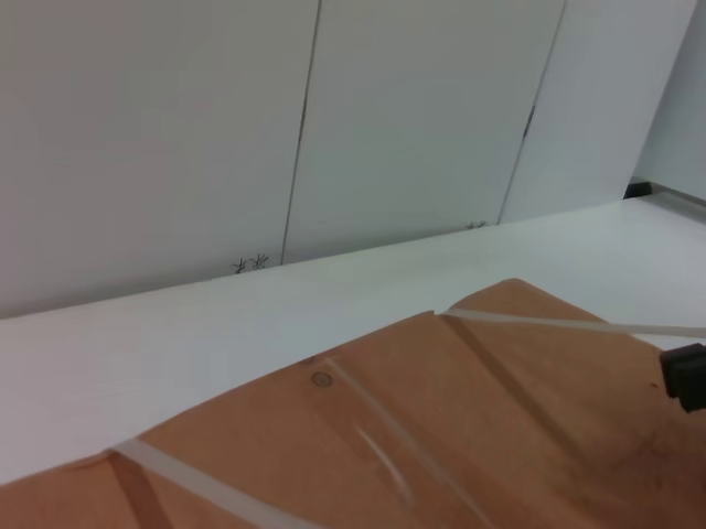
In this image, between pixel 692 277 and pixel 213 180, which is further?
pixel 692 277

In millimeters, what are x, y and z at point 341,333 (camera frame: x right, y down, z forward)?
(-3, 52, 529)

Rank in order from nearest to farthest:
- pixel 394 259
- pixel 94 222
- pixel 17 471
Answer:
pixel 17 471, pixel 94 222, pixel 394 259

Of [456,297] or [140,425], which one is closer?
[140,425]

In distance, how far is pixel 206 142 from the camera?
51.9cm

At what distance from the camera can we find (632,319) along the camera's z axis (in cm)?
64.6

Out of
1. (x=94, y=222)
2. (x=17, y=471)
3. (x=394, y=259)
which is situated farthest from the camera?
(x=394, y=259)

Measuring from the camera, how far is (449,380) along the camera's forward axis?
48.2cm

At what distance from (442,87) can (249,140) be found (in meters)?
0.216

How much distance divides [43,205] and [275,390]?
0.203m

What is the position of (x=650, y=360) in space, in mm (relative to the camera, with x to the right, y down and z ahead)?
(250, 77, 556)

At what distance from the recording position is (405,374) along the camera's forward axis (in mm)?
479

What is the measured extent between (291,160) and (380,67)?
11.3 centimetres

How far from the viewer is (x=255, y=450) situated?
387mm

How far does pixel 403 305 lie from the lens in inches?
23.17

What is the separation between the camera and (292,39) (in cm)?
52.3

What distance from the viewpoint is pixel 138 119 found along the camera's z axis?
1.565ft

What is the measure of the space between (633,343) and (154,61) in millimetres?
449

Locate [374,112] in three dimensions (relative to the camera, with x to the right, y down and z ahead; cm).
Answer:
(2.6, -14.1, 61.1)

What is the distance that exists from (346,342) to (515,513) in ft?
0.580

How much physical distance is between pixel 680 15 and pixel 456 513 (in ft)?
2.537

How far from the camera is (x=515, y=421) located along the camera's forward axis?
454 mm

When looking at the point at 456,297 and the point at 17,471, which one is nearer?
the point at 17,471
